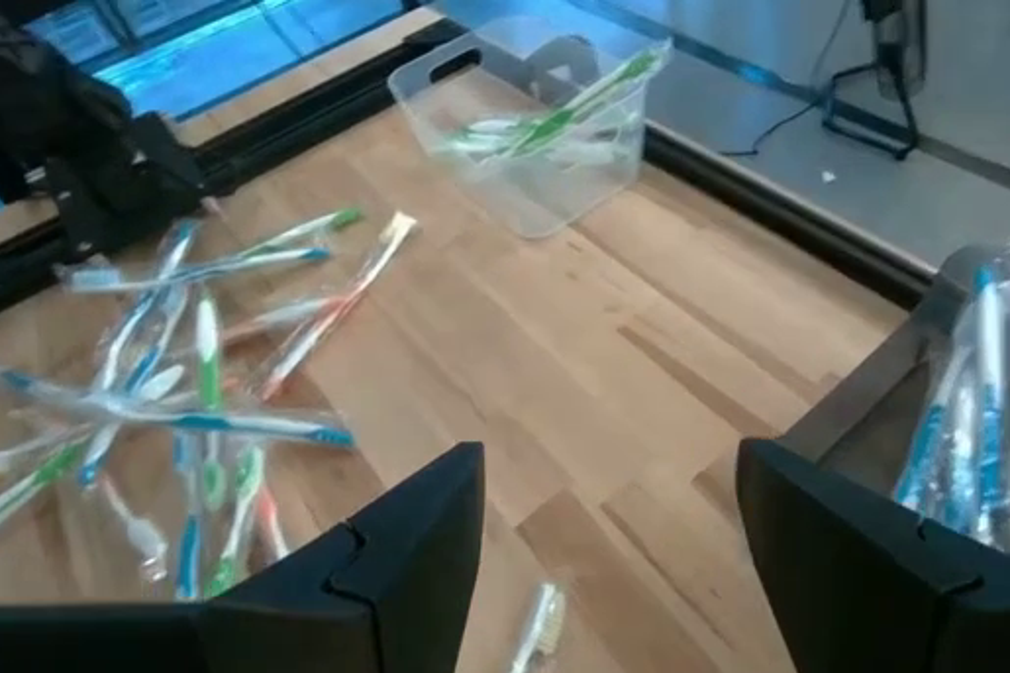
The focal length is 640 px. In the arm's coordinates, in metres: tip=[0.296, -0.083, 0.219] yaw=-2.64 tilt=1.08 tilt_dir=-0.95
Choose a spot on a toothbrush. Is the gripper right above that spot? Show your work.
Toothbrush: pixel (546, 619)
Spot straight below the gripper: below the picture
Gap right in the picture: about -0.067 m
Gap up in the picture: about 0.047 m
Picture right, in the arm's axes = (cos(yaw), sin(yaw)) = (cos(-2.64), sin(-2.64)) = (-0.877, -0.481)
Picture up, in the arm's axes = (-sin(yaw), cos(yaw)) = (0.481, -0.877)
Move = gap right * picture right + gap up * picture up = -0.067 * (-0.877, -0.481) + 0.047 * (0.481, -0.877) = (0.081, -0.009) m
Goal = tip + move = (0.296, -0.083) + (0.081, -0.009) = (0.377, -0.092) m
Distance to move = sqrt(0.081^2 + (-0.009)^2) = 0.081 m
Lined up (within 0.02 m)? 0.081 >= 0.02, so no
